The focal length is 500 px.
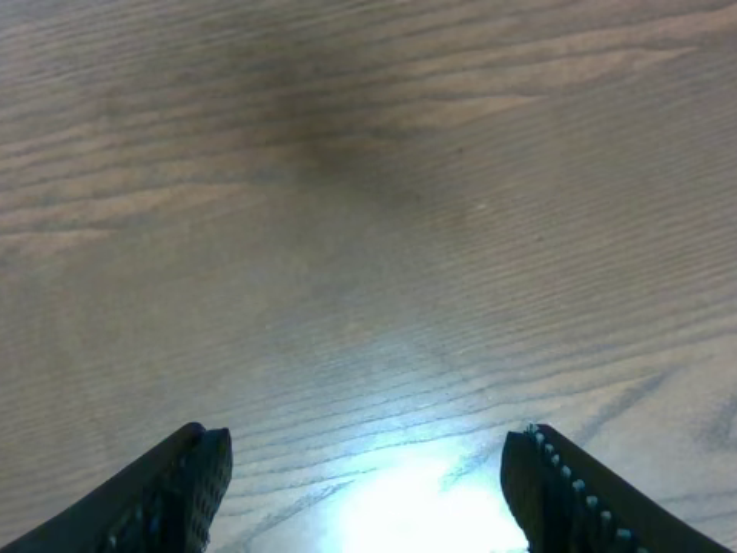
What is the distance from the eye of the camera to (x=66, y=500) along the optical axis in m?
0.283

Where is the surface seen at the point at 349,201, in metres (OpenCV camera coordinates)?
(-0.012, -0.044, 0.297)

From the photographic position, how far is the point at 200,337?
0.290m

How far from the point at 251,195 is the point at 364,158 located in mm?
71

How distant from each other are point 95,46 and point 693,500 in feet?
1.465

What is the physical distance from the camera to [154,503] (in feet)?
0.239

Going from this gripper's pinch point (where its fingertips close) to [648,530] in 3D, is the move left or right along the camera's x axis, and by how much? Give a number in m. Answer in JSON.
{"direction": "right", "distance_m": 0.035}

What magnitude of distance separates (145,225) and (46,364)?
0.324ft

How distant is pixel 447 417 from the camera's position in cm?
28.9

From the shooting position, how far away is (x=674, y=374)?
11.53 inches

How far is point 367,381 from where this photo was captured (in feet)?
0.951

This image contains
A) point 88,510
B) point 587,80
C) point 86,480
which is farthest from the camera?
point 587,80

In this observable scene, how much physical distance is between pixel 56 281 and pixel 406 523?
9.74 inches

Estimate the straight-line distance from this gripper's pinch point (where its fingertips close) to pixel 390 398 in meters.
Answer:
0.198

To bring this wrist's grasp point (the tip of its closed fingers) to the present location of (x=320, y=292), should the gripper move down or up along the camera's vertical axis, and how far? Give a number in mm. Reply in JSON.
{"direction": "up", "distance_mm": 25}

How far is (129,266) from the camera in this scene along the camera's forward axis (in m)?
0.292

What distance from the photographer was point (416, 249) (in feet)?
0.969

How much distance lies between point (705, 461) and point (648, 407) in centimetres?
4.5

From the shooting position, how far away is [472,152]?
0.300 m

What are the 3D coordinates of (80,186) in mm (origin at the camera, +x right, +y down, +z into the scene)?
(-171, -54, 295)

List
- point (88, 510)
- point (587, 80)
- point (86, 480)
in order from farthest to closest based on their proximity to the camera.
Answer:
1. point (587, 80)
2. point (86, 480)
3. point (88, 510)

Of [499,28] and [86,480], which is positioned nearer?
[86,480]

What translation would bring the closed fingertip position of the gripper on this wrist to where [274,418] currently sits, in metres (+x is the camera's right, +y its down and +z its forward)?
(-0.054, 0.048, 0.192)

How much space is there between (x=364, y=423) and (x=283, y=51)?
22.7 cm

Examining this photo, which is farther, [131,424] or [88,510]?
[131,424]

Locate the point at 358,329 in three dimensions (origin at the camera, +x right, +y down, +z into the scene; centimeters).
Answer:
(-0.6, 3.1, 29.2)
